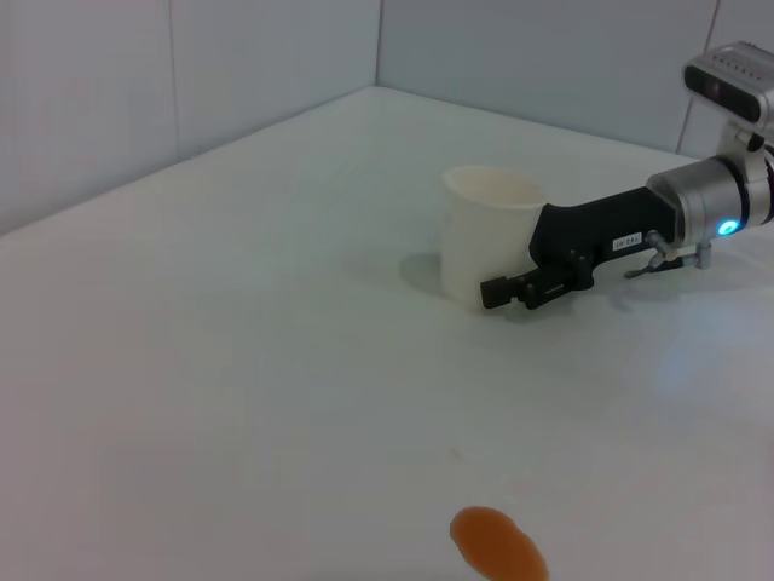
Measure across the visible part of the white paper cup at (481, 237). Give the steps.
True span ≈ 6.1 cm
Endpoints: (442, 237), (530, 239)
Span in the image = √((530 − 442)² + (239 − 237)²) = 88 px
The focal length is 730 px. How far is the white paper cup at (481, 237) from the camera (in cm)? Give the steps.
Depth = focal length × true span ÷ span in the image = 730 × 6.1 ÷ 88 = 50.6 cm
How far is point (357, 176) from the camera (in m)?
0.693
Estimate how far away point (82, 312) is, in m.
0.450
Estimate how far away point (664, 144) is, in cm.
84.8
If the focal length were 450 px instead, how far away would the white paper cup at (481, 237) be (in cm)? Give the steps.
Depth = focal length × true span ÷ span in the image = 450 × 6.1 ÷ 88 = 31.2 cm
